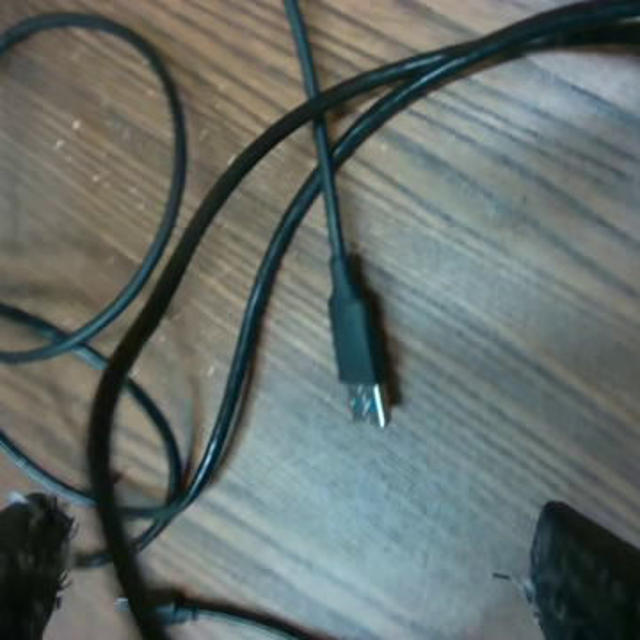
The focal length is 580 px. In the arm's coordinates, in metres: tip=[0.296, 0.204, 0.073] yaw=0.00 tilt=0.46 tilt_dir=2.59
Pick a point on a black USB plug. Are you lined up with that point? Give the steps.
Black USB plug: pixel (358, 340)
Where the gripper would land: (416, 388)
Gap right in the picture ≈ -0.015 m
Gap up in the picture ≈ 0.015 m
Picture right, in the arm's axes = (cos(yaw), sin(yaw)) = (cos(0.00), sin(0.00)) = (1.000, 0.000)
Picture up, in the arm's axes = (-sin(yaw), cos(yaw)) = (0.000, 1.000)
Move = gap right · picture right + gap up · picture up = -0.015 · (1.000, 0.000) + 0.015 · (0.000, 1.000) = (-0.015, 0.015) m
New position = tip + move = (0.296, 0.204) + (-0.015, 0.015) = (0.281, 0.219) m
Length of the move = √((-0.015)² + 0.015²) = 0.021 m
Lined up (within 0.02 m)? 0.021 ≥ 0.02, so no
